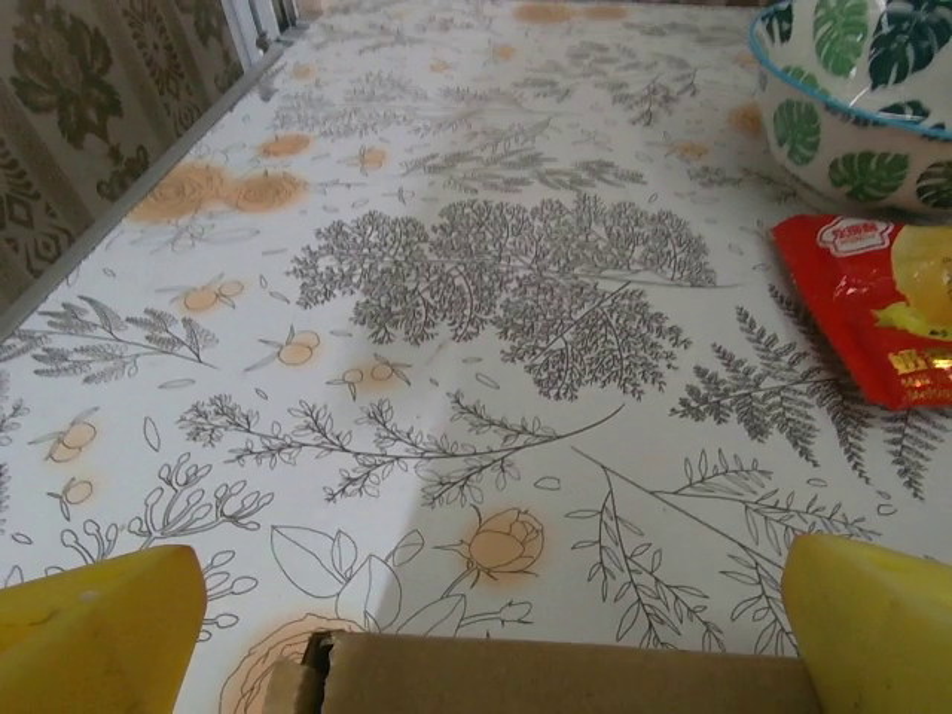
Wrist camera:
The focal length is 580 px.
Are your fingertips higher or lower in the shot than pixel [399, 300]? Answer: lower
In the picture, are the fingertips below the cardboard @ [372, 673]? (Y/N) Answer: N
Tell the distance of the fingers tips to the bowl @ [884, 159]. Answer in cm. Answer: 18.1 cm
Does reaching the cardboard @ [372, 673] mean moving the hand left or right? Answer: left
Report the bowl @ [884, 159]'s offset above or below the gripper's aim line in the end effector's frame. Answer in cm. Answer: up 4.9 cm
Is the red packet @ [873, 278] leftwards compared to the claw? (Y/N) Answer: N
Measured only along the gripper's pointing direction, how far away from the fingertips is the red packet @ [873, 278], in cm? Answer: 10.6 cm
